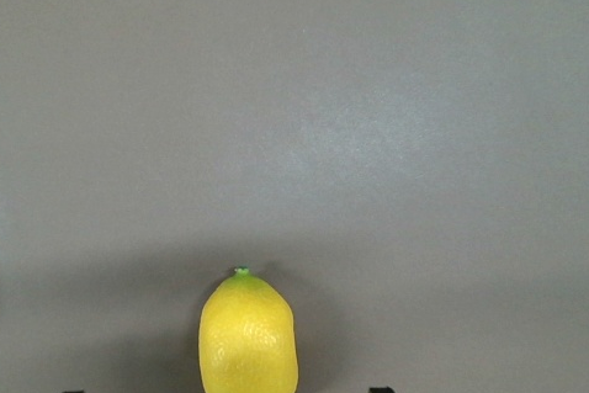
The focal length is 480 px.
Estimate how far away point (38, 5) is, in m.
0.314
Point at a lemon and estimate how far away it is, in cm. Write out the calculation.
Position in the image: (248, 340)
Opposite edges: (198, 350), (294, 341)
Span in pixels = sqrt((294 - 198)**2 + (350 - 341)**2) = 96 px
Physical span ~ 5.6 cm
Distance from the camera = focal length * physical span / span in pixels = 480 * 5.6 / 96 = 28.0 cm
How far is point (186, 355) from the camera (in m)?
0.324
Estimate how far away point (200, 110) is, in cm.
31.4
